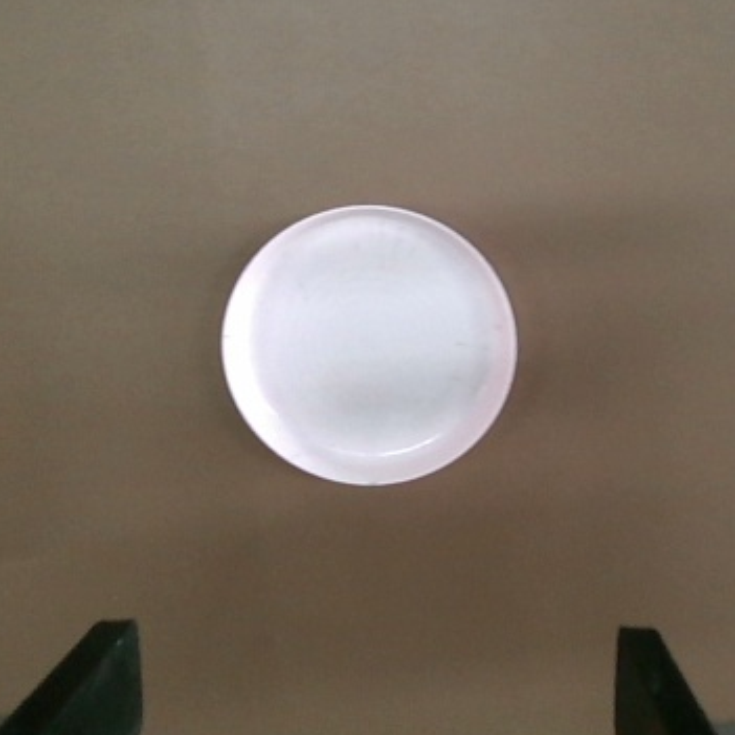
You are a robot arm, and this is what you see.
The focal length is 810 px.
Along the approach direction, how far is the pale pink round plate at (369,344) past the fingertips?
37 centimeters

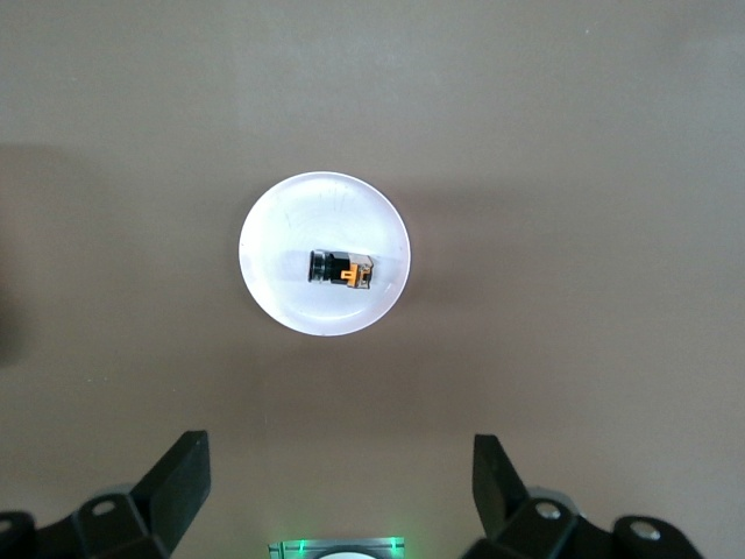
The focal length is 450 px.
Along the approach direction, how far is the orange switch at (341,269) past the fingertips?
31 centimeters

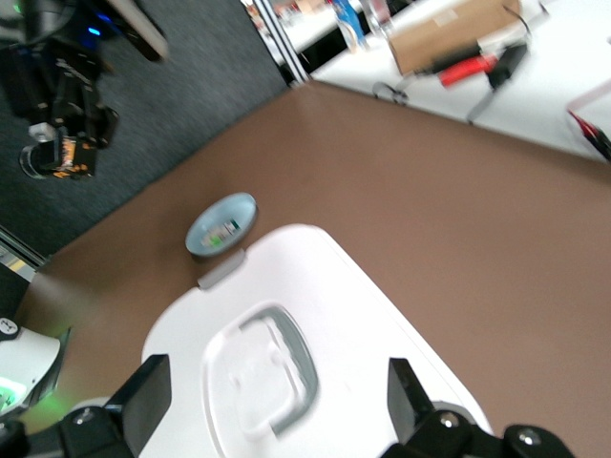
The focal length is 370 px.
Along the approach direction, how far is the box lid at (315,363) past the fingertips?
11 centimeters

